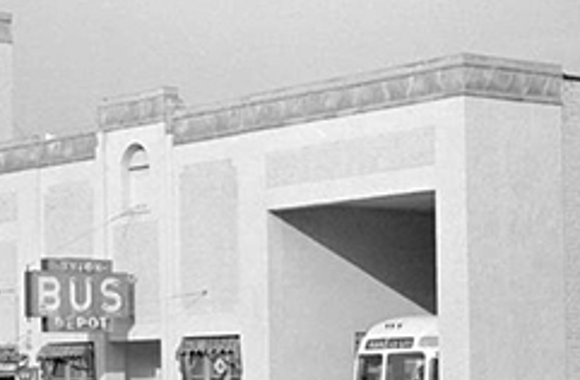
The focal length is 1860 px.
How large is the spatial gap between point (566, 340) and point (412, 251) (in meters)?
5.14

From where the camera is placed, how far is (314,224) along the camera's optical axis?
33677 millimetres

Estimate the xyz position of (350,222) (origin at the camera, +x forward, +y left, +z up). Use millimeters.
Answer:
(34246, -1102, -598)

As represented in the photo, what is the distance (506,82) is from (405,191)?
2.42 metres

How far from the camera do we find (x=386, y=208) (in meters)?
34.1

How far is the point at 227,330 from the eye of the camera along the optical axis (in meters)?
34.1

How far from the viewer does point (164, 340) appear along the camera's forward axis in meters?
35.5

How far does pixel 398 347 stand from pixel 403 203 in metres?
2.96

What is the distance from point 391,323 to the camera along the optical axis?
31990 mm

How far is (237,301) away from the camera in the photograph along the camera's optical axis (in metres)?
34.0

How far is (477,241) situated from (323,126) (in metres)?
3.97

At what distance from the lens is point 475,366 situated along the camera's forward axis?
29.9 meters

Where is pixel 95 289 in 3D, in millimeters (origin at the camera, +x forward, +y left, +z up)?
(35740, 3763, -1924)

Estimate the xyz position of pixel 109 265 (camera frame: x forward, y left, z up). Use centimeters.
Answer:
(3625, 353, -148)

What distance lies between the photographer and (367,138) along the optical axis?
31689 mm

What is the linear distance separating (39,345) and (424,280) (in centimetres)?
858

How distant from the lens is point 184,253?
1384 inches

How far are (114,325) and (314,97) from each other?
269 inches
